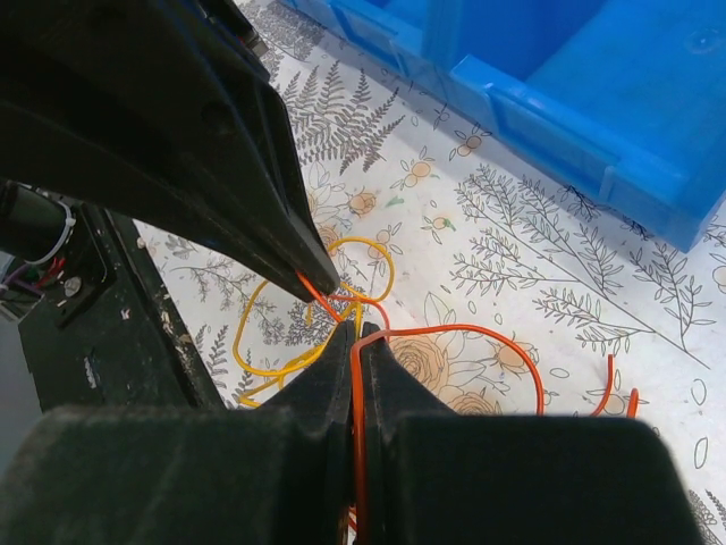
Input: Depth to point (280, 277), please.
Output: 15.7 centimetres from the camera.
Input: How much farther away does point (614, 82) sit than point (535, 410)?
Output: The gap is 4.0 centimetres.
Input: Estimate depth: point (649, 128).
Output: Roughly 23.4 centimetres.
